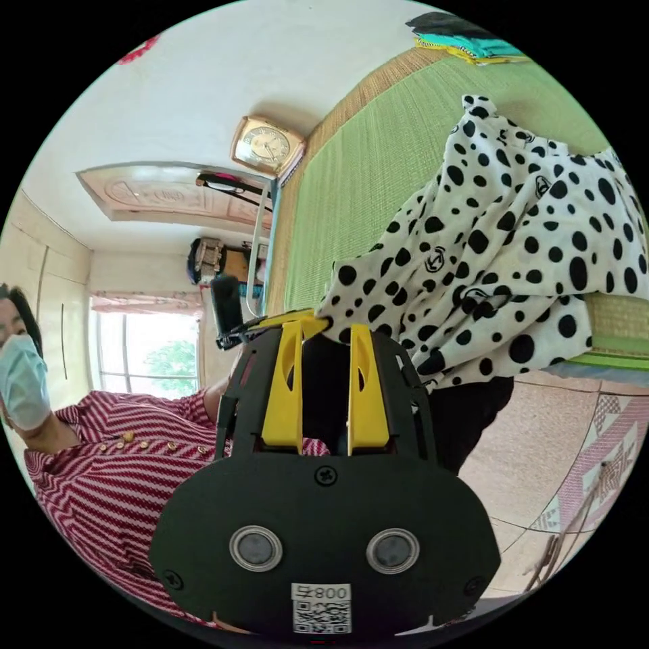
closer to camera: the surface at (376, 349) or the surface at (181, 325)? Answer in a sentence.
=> The surface at (376, 349) is closer.
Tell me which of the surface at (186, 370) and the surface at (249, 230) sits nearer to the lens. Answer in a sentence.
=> The surface at (249, 230) is closest.
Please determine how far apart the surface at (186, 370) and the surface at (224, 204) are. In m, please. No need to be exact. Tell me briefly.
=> approx 2.3 m
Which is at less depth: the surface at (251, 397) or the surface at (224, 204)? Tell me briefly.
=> Closer: the surface at (251, 397)
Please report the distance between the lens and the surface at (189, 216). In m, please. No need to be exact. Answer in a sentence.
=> I'd estimate 1.3 m.
